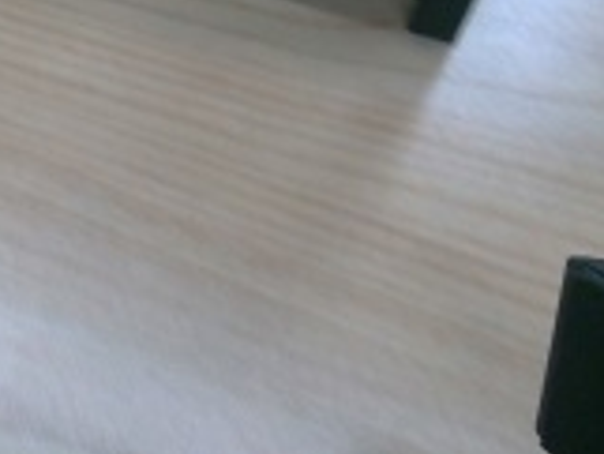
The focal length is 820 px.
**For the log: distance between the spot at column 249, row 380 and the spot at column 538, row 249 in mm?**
57 millimeters

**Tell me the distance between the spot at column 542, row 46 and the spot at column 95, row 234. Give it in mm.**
100 millimeters

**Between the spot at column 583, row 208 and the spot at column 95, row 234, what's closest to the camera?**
the spot at column 95, row 234

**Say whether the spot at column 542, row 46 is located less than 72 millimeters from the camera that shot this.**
no

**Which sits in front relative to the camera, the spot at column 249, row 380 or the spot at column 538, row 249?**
the spot at column 249, row 380

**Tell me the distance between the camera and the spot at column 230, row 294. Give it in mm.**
135 millimeters

